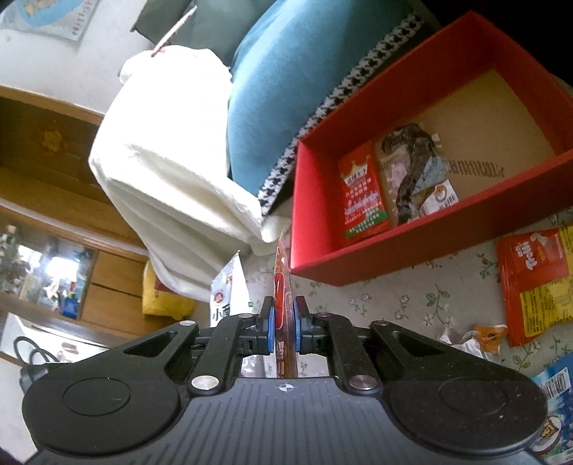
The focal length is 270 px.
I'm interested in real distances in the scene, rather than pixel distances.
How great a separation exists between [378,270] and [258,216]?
0.18 m

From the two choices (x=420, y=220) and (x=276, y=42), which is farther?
(x=276, y=42)

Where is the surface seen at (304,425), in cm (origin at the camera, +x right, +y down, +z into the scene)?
(0.4, 3.6, 4.3)

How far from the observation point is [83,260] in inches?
62.36

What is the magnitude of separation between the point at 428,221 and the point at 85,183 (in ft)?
6.78

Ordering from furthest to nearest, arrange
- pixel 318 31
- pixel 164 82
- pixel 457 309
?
pixel 164 82, pixel 318 31, pixel 457 309

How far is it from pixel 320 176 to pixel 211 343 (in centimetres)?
29.0

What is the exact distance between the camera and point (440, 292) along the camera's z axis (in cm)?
19.3

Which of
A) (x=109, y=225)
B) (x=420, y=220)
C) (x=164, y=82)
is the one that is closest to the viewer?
(x=420, y=220)

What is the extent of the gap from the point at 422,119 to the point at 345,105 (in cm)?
9.0

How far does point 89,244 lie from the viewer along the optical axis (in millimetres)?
1541

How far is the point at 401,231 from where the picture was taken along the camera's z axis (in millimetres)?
166

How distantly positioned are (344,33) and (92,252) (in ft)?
6.69

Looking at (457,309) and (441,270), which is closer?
(457,309)

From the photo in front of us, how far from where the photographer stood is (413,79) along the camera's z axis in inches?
8.67

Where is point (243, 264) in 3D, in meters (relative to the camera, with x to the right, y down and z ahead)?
(-0.082, 0.043, 0.519)

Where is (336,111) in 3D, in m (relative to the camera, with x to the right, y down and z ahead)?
(0.060, -0.155, 0.284)

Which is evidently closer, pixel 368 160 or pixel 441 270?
pixel 441 270

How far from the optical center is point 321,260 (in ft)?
0.75

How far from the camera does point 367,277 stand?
0.843 feet

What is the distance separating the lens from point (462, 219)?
142 millimetres

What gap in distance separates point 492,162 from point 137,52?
1.32 m

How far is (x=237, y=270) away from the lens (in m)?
0.23
